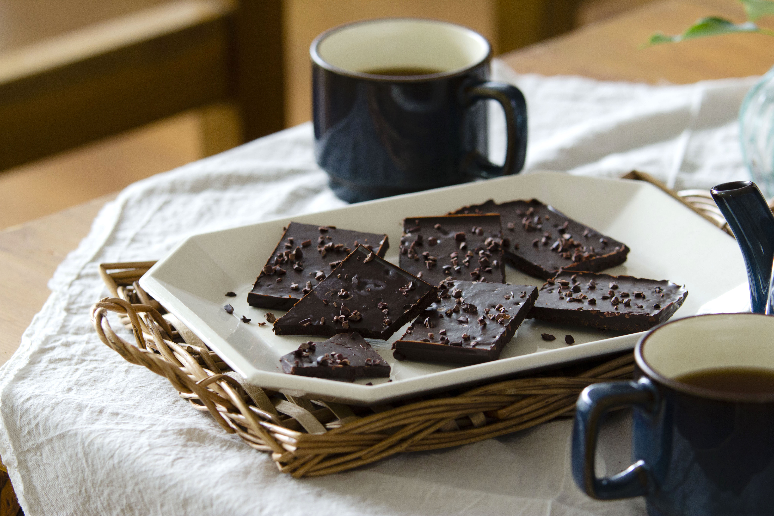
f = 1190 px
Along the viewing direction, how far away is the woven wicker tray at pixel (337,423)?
45.0 cm.
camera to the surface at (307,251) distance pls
54.4 cm.
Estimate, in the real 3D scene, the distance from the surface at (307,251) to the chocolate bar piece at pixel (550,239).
11.4 cm.
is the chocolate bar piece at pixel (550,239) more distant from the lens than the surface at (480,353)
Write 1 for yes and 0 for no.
1
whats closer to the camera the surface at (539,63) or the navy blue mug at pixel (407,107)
The navy blue mug at pixel (407,107).
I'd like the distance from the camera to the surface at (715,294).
52.6 cm.
